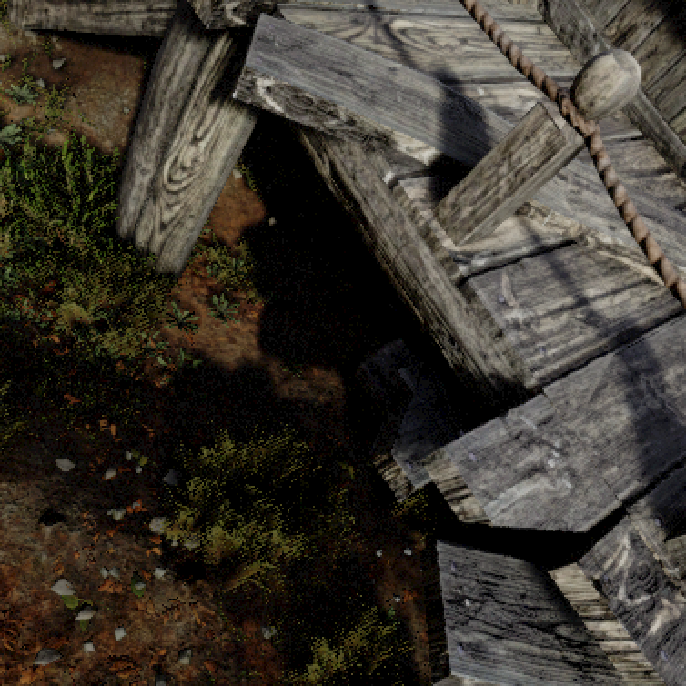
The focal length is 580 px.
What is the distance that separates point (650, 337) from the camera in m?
2.93

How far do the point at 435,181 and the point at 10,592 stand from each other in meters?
2.67

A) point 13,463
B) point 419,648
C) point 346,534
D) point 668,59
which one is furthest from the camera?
point 668,59

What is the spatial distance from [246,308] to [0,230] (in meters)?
1.97

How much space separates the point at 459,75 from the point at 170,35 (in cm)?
161

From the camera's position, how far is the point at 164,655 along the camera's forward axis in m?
2.58

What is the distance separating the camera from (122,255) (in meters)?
4.10

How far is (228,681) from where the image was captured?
264cm

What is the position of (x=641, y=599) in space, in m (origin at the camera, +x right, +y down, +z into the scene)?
(0.98, 0.87, 2.11)

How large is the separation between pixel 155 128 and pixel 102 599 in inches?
110

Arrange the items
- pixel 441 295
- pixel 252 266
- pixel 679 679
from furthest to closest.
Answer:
pixel 252 266, pixel 441 295, pixel 679 679

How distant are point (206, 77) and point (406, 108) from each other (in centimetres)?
121

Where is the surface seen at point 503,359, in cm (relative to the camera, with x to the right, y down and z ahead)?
(62, 8, 250)

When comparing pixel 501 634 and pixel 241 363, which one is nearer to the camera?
pixel 501 634

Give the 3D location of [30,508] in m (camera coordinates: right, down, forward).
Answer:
(-1.58, 0.83, 2.67)

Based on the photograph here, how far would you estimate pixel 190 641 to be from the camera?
268 cm

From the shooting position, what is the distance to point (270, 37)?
262 centimetres

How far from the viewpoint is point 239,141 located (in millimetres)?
3563

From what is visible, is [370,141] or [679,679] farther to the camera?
[370,141]

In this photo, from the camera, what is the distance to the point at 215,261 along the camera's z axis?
491cm

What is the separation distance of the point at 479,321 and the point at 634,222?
2.04ft

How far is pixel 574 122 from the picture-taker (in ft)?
7.31

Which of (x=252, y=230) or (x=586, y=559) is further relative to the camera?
(x=252, y=230)
